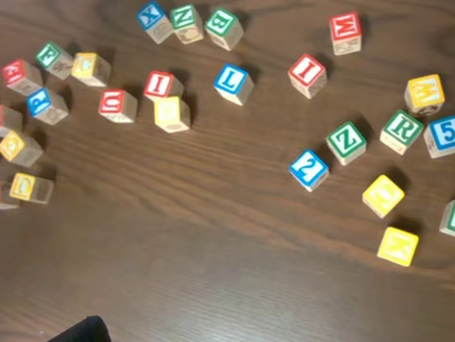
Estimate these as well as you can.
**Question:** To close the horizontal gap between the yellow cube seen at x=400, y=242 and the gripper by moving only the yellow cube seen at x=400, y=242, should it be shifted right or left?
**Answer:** left

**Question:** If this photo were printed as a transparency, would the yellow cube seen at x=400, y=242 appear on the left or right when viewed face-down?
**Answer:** left

